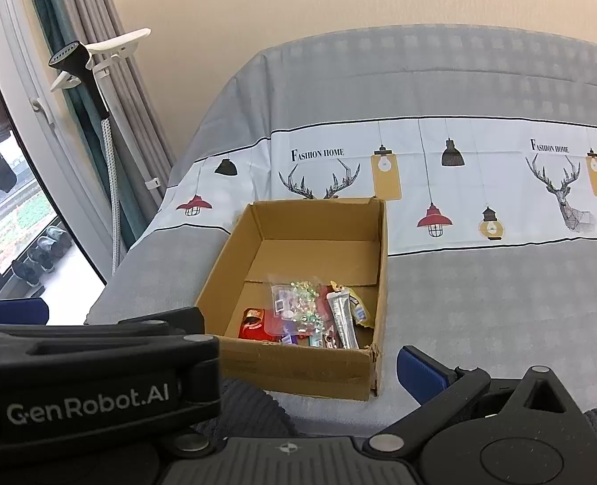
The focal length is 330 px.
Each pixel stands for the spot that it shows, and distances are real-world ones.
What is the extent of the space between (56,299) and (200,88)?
166.3 centimetres

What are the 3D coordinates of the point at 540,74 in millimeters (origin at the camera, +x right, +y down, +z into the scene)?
(638, -463, 620)

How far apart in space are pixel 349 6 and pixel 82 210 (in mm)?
1131

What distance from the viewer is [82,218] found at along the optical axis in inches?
41.10

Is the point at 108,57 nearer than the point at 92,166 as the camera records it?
Yes

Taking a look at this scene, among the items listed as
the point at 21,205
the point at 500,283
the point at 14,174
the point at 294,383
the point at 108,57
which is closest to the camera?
the point at 294,383

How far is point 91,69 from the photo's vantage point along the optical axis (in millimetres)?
688

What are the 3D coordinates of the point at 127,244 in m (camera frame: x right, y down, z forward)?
(-0.608, -0.003, 1.076)

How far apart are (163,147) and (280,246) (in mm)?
753

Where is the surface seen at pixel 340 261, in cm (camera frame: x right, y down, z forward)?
(8.3, 3.8, 65.5)

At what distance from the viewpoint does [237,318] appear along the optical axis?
23.23 inches

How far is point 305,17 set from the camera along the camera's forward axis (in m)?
0.83

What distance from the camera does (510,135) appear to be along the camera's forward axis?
672 mm

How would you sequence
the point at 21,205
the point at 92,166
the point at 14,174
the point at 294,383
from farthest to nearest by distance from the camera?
the point at 21,205 → the point at 14,174 → the point at 92,166 → the point at 294,383

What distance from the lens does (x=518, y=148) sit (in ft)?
2.19

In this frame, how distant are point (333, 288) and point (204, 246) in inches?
9.77

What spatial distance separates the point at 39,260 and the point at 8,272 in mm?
299

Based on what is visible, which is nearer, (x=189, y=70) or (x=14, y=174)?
(x=189, y=70)

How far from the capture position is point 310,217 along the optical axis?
683mm

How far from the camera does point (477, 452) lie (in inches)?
1.86

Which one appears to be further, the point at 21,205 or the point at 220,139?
the point at 21,205

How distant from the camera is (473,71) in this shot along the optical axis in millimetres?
676

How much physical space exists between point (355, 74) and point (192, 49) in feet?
1.94
